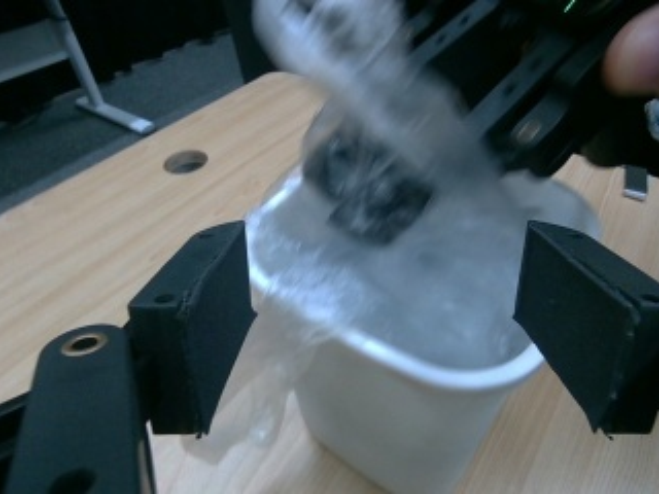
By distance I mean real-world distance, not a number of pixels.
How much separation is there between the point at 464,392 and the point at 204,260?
0.10 m

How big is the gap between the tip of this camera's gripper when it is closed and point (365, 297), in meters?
0.05

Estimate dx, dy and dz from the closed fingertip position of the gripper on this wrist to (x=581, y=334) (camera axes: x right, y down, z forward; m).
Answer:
(0.032, 0.014, -0.030)

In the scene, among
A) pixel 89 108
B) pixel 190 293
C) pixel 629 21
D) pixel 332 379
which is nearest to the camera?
pixel 190 293

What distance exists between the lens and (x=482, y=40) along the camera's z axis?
0.15m

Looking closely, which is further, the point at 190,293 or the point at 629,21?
the point at 629,21

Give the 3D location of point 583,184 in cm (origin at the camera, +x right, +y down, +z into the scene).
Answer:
(26.6, -6.5, 45.2)

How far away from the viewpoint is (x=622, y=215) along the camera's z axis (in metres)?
0.42

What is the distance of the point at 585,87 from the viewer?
12.7cm

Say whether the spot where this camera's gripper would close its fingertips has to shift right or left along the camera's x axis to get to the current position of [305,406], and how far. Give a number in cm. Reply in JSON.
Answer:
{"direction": "left", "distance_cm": 2.8}

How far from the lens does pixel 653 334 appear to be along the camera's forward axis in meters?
0.07

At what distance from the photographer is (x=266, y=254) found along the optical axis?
0.17 meters

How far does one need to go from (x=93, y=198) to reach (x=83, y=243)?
72mm

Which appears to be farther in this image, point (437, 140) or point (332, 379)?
point (332, 379)

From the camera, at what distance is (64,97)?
219.7cm

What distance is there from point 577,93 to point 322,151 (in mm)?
81

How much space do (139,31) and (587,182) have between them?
8.081 ft

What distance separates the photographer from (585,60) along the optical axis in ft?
0.41

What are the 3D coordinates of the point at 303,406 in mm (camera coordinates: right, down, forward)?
(-14, 91, 256)

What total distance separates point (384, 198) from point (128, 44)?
2.59m

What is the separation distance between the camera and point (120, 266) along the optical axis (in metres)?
0.40

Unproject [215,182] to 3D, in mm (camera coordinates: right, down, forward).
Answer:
(-122, -70, 487)

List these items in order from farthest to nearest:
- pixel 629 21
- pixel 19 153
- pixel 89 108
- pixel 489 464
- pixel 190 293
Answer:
pixel 89 108 > pixel 19 153 > pixel 489 464 > pixel 629 21 > pixel 190 293

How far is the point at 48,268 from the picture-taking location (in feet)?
1.32

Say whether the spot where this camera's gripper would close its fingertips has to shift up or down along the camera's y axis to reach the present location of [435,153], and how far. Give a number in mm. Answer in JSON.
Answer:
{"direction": "up", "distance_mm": 31}

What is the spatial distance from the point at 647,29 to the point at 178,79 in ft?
8.17
